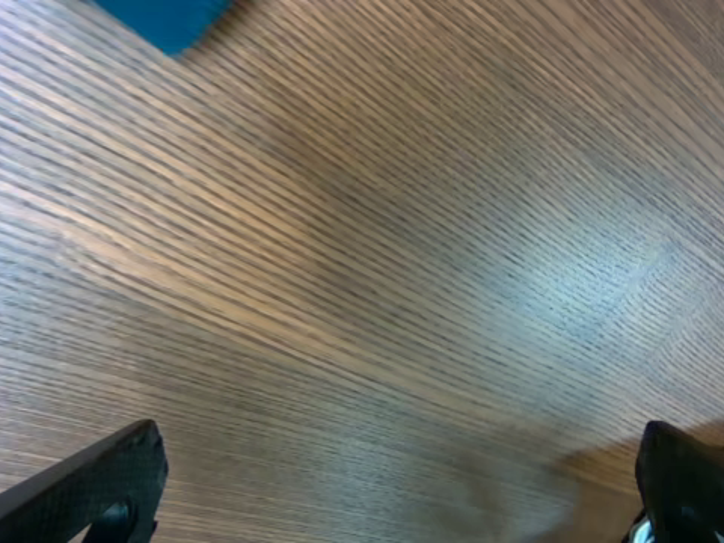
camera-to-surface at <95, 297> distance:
13 cm
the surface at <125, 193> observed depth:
12 cm
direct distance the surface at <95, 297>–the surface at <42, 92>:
5 cm
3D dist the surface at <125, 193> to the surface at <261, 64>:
4 cm
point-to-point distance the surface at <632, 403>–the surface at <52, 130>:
22 cm
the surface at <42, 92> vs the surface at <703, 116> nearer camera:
the surface at <42, 92>
